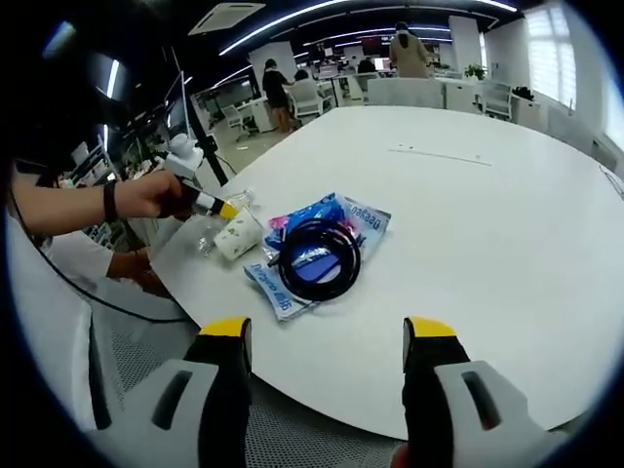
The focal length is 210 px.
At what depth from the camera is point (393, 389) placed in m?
0.15

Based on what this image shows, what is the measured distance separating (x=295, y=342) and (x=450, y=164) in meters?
0.49

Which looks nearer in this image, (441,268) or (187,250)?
(441,268)

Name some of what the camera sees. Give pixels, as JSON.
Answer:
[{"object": "coiled black cable", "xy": [317, 255]}]

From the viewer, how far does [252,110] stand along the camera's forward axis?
3706mm

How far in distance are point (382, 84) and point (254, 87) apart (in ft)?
16.15

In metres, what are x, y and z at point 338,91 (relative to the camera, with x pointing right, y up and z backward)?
(0.369, 2.843, -3.584)

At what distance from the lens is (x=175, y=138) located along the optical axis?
0.875ft

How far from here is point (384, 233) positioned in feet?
1.01

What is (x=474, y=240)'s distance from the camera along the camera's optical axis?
0.829 ft

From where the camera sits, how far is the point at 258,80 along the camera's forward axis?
4.24 metres

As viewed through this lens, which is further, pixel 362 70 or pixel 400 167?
pixel 362 70

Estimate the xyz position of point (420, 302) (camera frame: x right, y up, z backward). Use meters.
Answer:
(0.120, -0.090, -0.216)

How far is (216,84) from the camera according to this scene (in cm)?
391.7

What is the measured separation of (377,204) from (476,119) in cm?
82.0

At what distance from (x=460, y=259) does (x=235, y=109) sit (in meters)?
4.85

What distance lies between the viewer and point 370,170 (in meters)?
0.46

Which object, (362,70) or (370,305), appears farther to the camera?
(362,70)
